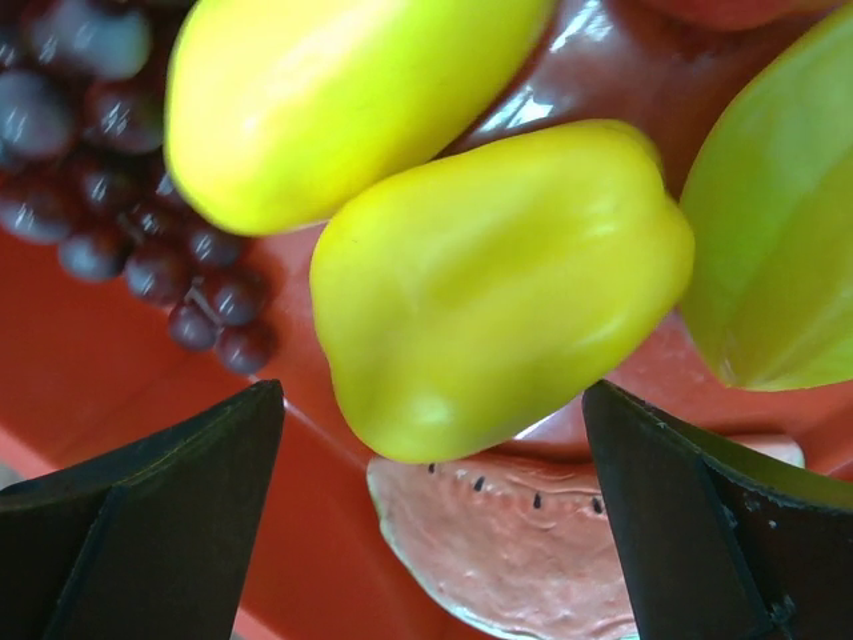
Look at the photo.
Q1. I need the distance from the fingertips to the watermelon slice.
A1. ~2.9 in

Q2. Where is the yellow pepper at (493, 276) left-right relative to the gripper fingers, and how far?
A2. 0.5 in to the right

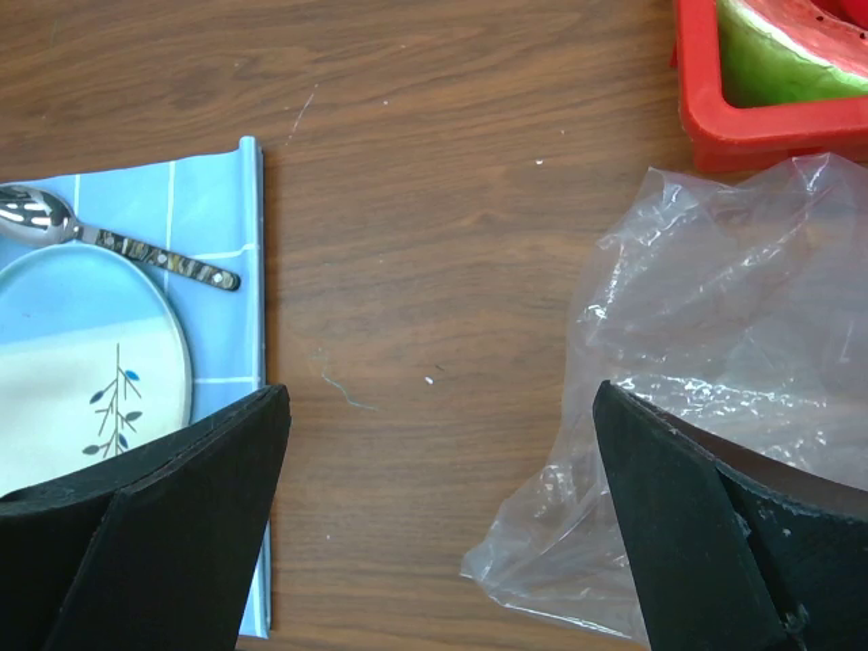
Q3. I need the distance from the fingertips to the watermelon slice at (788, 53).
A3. ~8.7 in

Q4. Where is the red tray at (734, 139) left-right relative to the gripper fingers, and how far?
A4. 4.4 in to the right

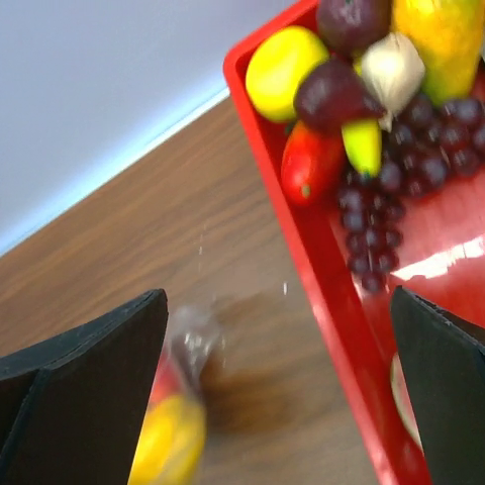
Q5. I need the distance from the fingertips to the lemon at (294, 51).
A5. ~9.2 in

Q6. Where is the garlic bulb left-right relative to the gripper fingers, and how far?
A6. 3.1 in to the right

